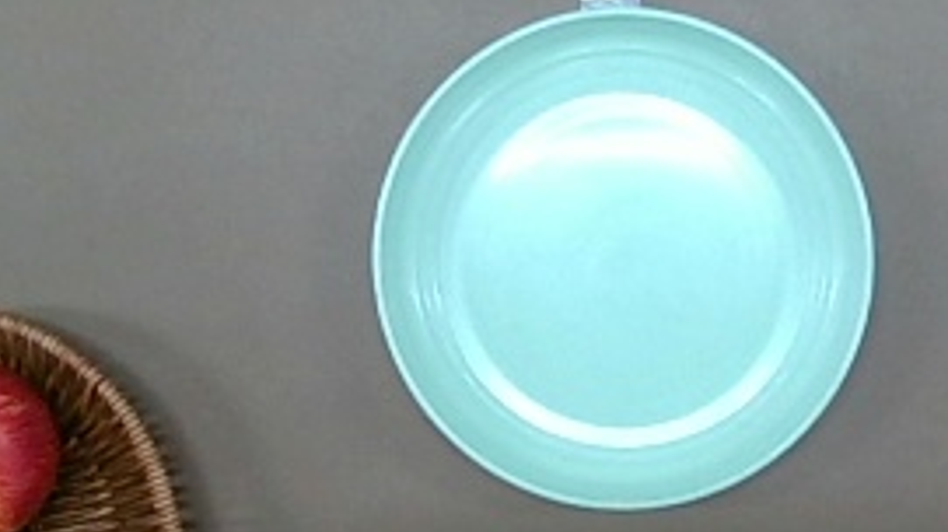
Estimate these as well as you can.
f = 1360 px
Input: Drag the wicker basket at (x=106, y=526) horizontally toward the nearest side edge of the frame. Which of its sides is at the front, right or left?
Output: left
Input: Were the photo reflected across its vertical midline, where would the wicker basket at (x=106, y=526) end up, left or right?
Output: right
